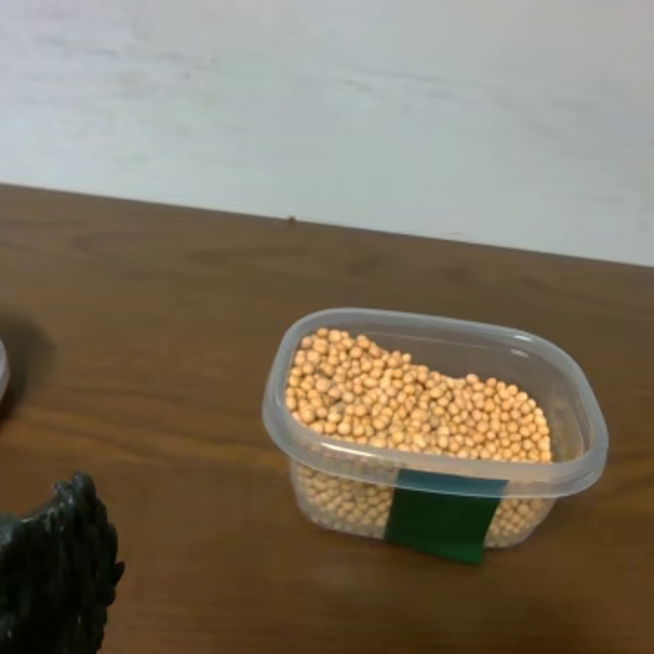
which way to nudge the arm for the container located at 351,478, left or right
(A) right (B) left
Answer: B
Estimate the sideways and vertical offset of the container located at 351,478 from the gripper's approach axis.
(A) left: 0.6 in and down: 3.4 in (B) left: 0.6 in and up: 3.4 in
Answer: A
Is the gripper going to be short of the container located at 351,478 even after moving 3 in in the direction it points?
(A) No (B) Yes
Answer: B
